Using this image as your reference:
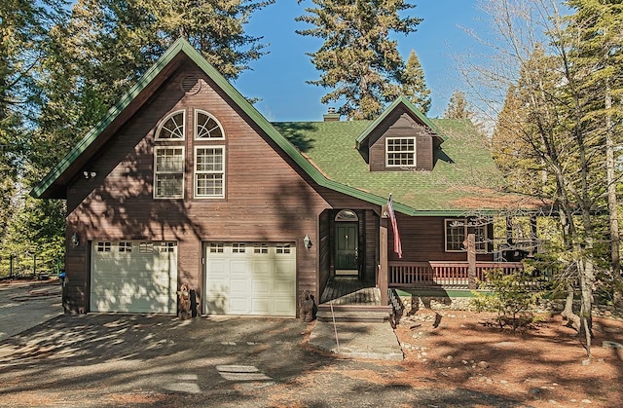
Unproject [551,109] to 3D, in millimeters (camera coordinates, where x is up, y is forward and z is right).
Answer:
(2314, 9477, 5879)

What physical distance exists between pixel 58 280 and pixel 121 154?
12.5 meters

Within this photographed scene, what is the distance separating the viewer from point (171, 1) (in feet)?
94.6

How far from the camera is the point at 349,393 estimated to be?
6.68 m

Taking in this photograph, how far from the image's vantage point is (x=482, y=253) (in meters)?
15.4

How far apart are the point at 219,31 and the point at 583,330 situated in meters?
30.2

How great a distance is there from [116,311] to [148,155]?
5.28 m

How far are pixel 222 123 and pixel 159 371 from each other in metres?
7.73

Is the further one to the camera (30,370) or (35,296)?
(35,296)

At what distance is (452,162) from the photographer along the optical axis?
17.2 meters

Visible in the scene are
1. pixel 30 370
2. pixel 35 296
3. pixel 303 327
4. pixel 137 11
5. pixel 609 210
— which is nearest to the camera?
pixel 30 370

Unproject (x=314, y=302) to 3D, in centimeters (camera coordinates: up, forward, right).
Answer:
(-307, 1209, 11)

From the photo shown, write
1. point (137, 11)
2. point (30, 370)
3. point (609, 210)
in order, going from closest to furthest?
point (30, 370) → point (609, 210) → point (137, 11)

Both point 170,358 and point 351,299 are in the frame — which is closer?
point 170,358

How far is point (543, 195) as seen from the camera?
988cm

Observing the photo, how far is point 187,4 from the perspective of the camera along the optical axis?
29.3 m

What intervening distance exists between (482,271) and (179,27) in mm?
27208

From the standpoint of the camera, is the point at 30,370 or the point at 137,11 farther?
the point at 137,11

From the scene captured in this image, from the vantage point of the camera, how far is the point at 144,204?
41.8ft

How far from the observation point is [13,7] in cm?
1608

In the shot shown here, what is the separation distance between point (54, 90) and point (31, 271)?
11.2 metres

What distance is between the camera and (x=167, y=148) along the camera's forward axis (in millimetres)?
12859

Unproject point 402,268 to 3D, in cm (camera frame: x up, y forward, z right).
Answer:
(-243, 1464, 345)
